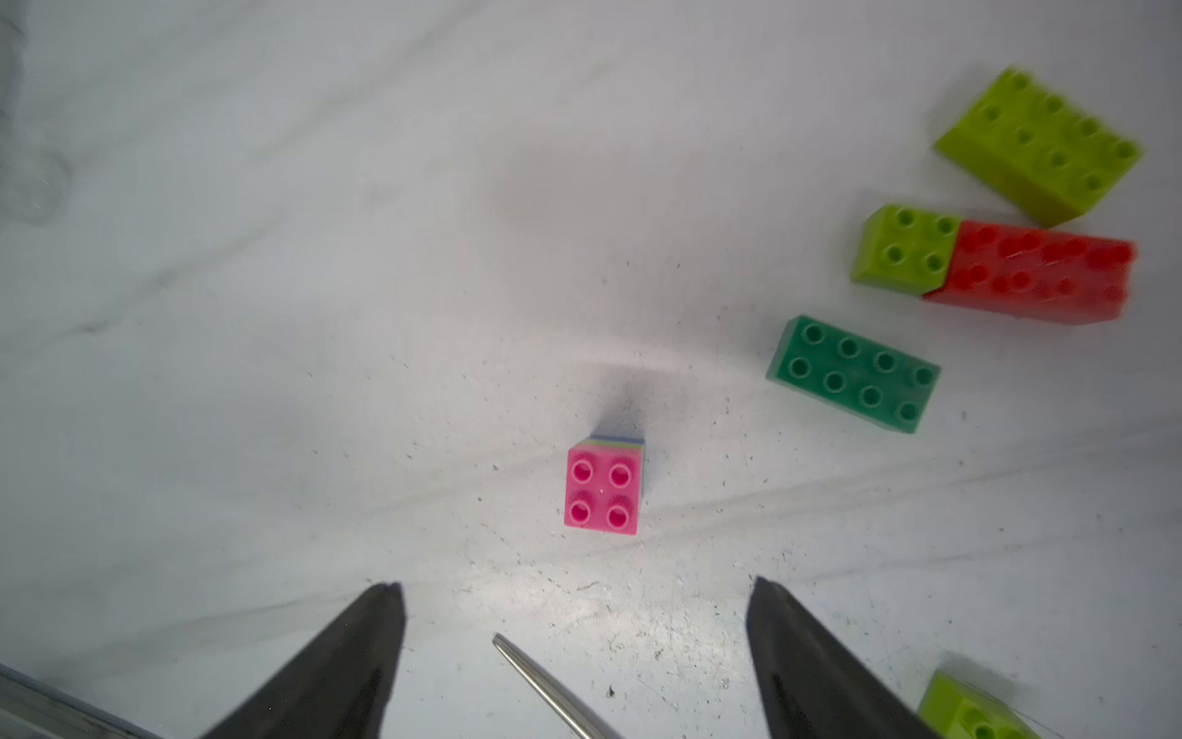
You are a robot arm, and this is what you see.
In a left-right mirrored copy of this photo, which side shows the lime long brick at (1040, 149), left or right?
left

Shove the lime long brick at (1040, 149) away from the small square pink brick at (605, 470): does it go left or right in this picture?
right

